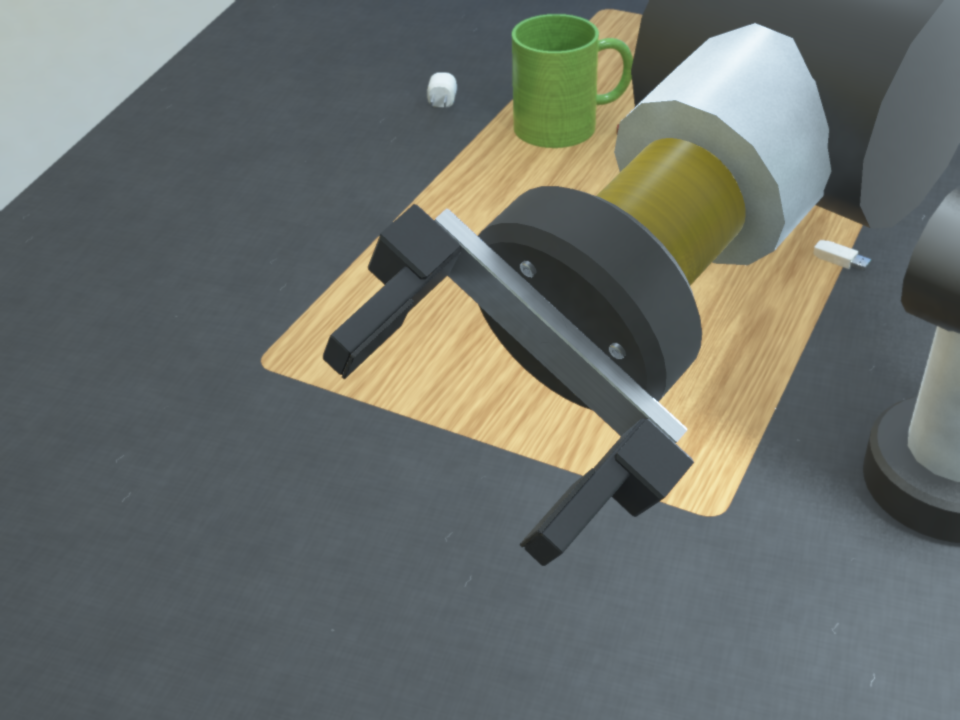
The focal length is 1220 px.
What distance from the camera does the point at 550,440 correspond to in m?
0.852

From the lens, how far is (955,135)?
16.64 inches

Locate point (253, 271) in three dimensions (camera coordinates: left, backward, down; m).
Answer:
(0.188, -1.016, -0.074)

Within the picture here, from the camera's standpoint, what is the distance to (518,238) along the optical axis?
0.340 meters

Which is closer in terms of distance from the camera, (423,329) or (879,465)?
(879,465)

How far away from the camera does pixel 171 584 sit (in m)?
0.765

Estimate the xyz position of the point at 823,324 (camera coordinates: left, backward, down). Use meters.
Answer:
(-0.264, -0.940, -0.027)

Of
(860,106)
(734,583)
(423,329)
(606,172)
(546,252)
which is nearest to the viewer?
(546,252)

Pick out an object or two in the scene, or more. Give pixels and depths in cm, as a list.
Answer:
- mug [560, 79]: 110.4 cm

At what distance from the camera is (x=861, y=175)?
377 millimetres

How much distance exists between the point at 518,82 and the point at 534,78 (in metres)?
0.023

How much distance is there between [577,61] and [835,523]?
506 millimetres

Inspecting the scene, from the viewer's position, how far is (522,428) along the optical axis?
0.862 metres

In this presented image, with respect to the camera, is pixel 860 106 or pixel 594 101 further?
pixel 594 101

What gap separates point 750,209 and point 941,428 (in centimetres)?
42.7

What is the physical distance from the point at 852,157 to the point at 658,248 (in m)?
0.083

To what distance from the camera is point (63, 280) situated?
3.328 ft

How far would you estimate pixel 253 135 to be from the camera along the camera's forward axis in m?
1.186
